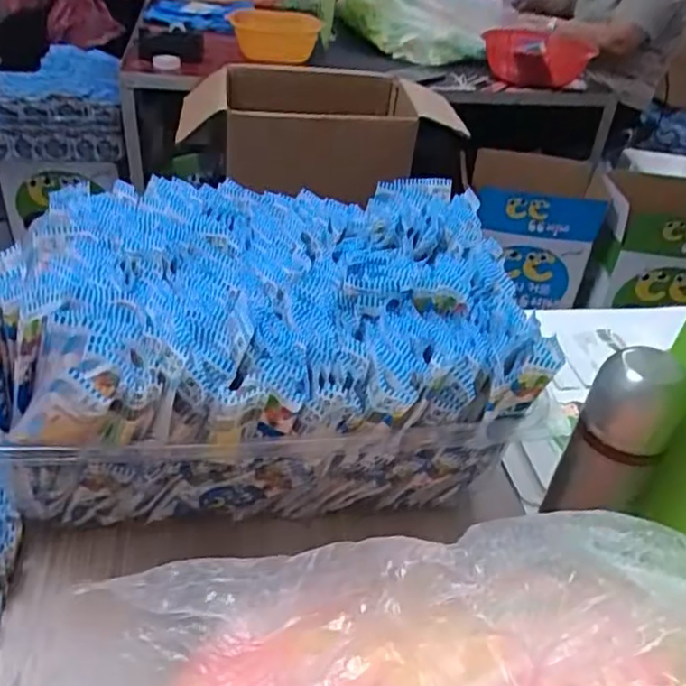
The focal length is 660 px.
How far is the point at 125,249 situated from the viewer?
1.763 feet

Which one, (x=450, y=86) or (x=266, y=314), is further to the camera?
(x=450, y=86)

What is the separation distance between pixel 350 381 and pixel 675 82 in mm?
2546

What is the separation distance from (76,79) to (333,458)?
5.008ft

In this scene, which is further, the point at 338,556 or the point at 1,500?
the point at 1,500

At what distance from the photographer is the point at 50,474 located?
1.573 ft

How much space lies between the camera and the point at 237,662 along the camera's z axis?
352mm

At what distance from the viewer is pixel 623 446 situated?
1.506 ft

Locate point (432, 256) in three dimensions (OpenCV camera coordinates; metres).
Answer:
(0.083, -0.080, 0.616)

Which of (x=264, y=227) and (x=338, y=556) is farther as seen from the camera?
(x=264, y=227)

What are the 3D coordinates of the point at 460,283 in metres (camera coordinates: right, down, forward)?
(0.101, -0.051, 0.571)

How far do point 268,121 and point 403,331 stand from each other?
934 millimetres

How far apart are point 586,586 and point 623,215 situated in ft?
4.518

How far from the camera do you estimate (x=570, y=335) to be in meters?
0.830

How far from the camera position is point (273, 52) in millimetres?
1584

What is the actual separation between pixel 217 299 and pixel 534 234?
1.172 meters

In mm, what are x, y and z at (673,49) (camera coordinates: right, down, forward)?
(876, -778, 1757)

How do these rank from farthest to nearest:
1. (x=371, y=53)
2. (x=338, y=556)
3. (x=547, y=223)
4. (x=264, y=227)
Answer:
(x=371, y=53) > (x=547, y=223) > (x=264, y=227) > (x=338, y=556)

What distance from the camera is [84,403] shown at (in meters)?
0.409

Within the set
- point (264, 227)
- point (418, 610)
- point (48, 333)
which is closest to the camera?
point (418, 610)

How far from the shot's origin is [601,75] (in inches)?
65.27

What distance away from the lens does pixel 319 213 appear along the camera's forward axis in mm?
657

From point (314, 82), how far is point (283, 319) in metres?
1.088
